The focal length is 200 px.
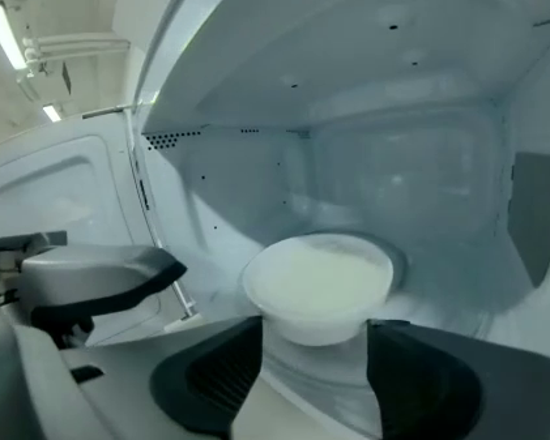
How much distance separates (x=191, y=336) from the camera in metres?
0.069

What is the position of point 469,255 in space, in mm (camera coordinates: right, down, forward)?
(216, 40, 154)

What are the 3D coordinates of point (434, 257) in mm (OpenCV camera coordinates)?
(176, 43, 173)

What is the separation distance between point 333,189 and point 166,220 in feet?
0.816

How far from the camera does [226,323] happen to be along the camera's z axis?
86 mm

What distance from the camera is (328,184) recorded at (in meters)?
0.326

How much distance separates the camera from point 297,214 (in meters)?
0.336

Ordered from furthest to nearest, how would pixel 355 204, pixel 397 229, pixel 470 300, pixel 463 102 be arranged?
pixel 355 204 → pixel 397 229 → pixel 463 102 → pixel 470 300

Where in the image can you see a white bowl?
(316, 277)

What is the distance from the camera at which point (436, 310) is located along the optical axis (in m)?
0.114

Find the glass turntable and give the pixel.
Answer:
[416, 272]

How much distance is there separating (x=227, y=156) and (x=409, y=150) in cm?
23.4

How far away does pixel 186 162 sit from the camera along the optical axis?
20.4cm

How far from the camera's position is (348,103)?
0.203 m

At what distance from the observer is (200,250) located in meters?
0.228

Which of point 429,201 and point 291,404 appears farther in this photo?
point 429,201

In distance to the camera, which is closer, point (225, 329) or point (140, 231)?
point (225, 329)

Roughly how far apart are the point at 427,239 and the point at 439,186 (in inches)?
2.85

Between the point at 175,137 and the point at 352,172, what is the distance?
0.242m
